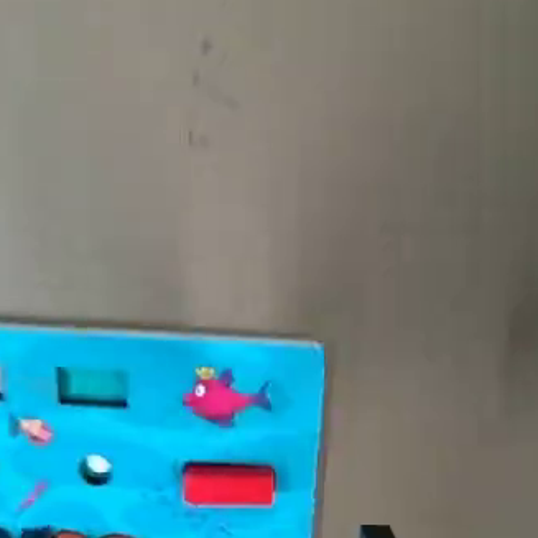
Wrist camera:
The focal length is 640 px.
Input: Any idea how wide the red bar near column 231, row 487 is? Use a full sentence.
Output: The estimated width of the red bar near column 231, row 487 is 0.6 inches.
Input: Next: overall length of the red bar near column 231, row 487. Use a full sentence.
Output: The overall length of the red bar near column 231, row 487 works out to 1.3 inches.
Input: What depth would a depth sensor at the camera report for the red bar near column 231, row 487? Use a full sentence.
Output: The distance between the lens and the red bar near column 231, row 487 is 8.9 inches.
